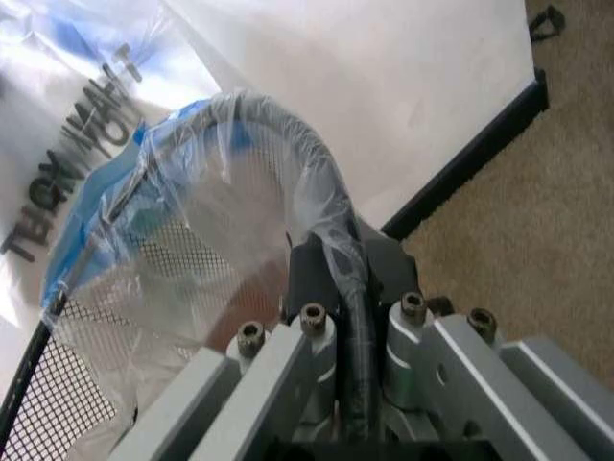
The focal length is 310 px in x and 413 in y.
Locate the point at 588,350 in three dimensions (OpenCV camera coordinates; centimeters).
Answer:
(33.3, 10.2, 35.9)

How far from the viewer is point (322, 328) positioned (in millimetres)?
85

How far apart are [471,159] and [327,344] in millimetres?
529

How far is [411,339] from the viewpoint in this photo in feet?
0.268

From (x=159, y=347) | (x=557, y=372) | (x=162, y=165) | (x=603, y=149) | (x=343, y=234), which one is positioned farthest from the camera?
(x=603, y=149)

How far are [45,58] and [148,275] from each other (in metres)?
0.208

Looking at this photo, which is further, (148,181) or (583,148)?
(583,148)

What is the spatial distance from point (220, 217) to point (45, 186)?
11.50 inches

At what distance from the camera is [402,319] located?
0.085m

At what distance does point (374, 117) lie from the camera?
43.7 cm

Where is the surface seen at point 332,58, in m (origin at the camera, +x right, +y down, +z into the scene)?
(0.036, -0.162, 0.383)

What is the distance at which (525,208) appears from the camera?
465 millimetres

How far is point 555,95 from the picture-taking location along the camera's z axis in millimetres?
504

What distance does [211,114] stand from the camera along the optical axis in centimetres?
15.6

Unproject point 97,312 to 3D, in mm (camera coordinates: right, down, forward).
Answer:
(-137, 39, 205)

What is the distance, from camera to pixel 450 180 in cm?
52.8

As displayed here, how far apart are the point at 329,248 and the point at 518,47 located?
499mm

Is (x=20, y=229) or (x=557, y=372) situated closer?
(x=557, y=372)

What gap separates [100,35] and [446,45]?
15.94 inches

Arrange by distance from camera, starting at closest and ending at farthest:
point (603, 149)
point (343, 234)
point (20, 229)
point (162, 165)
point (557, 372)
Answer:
1. point (557, 372)
2. point (343, 234)
3. point (162, 165)
4. point (20, 229)
5. point (603, 149)

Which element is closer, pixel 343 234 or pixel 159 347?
pixel 343 234

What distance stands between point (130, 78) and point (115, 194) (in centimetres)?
13.7

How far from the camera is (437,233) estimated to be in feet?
1.755
